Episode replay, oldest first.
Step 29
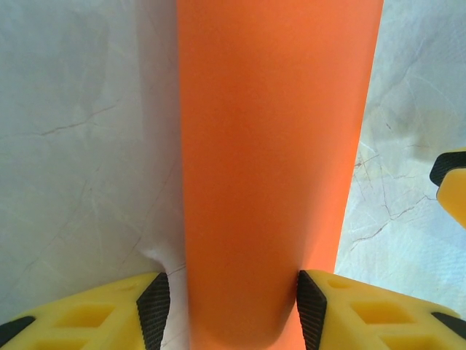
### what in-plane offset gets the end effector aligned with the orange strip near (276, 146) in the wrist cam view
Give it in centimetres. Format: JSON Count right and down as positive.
{"right_cm": 1, "down_cm": -4}

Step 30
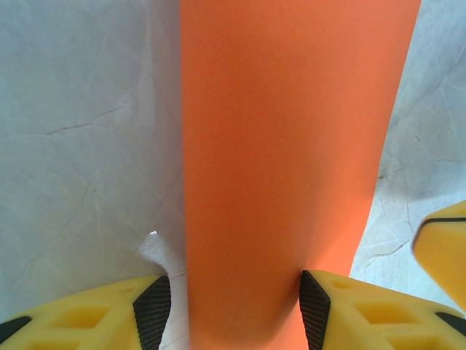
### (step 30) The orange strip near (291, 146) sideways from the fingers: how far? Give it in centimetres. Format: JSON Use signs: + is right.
{"right_cm": 2}

